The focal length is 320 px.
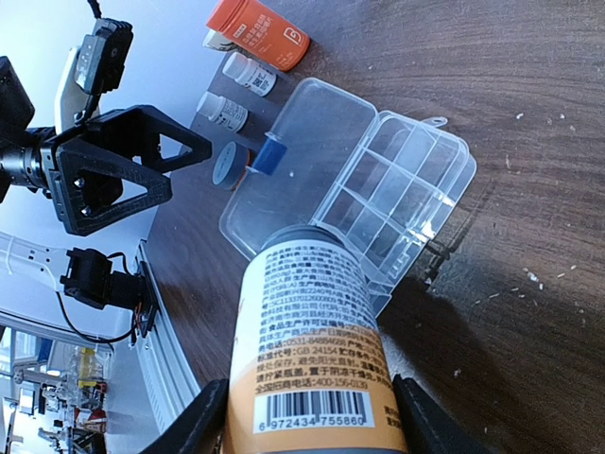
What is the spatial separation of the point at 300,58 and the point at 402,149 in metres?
0.206

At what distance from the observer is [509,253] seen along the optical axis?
11.3cm

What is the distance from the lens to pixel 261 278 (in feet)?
0.361

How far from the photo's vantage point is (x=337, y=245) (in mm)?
124

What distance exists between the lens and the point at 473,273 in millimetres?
124

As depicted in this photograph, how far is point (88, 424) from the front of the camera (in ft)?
1.877

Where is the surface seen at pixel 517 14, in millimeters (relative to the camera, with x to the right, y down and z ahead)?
(122, -122, 130)

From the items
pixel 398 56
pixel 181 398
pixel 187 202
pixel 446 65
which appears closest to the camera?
pixel 446 65

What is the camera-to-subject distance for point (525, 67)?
0.404ft

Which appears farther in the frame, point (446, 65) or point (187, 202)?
point (187, 202)

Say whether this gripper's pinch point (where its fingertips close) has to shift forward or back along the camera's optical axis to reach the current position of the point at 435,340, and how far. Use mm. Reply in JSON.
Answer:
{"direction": "forward", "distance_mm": 35}

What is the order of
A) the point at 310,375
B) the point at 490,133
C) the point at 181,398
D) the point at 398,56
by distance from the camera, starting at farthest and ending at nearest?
the point at 181,398, the point at 398,56, the point at 490,133, the point at 310,375

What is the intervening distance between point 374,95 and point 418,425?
20.1 centimetres

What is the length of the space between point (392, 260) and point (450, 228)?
3.4 cm

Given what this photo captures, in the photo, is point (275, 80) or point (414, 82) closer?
point (414, 82)

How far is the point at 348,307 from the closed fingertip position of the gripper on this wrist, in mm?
31

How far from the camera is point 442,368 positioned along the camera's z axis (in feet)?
0.392

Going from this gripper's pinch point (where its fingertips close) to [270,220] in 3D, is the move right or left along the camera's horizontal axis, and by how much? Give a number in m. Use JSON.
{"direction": "left", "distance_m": 0.031}

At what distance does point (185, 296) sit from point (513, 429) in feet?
1.164

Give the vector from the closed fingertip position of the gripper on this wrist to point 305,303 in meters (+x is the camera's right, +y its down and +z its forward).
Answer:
(-0.002, -0.031, 0.001)

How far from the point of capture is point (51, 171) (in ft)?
0.561

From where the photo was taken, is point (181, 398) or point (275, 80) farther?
point (275, 80)

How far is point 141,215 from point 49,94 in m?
0.359

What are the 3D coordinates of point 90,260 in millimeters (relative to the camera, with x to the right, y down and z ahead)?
(-350, 58, 435)

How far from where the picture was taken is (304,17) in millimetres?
356

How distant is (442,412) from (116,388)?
751mm

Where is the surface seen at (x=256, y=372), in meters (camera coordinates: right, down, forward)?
(-0.013, 0.038, 0.077)
